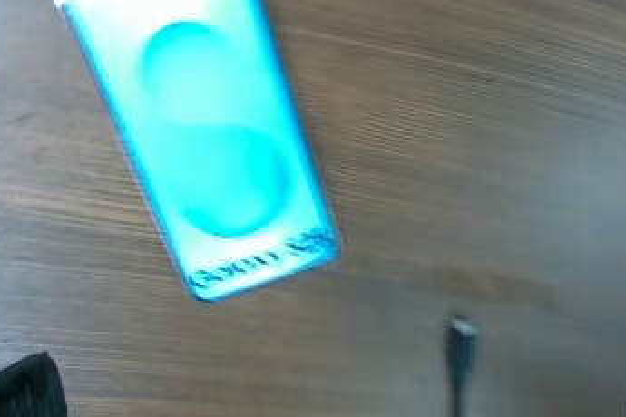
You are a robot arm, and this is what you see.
Prompt: Operator question: is the phone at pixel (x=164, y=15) on the right of the gripper?
Response: nope

Prompt: At what distance from the camera does the phone appear? Measure in cm. Reply in plain English.
Response: Maybe 23.2 cm.

Prompt: In the tool frame, what's the up-or-down component of the offset to the phone from the tool axis? Measure in cm. Reply in plain English.
Response: Should be 2.8 cm up.

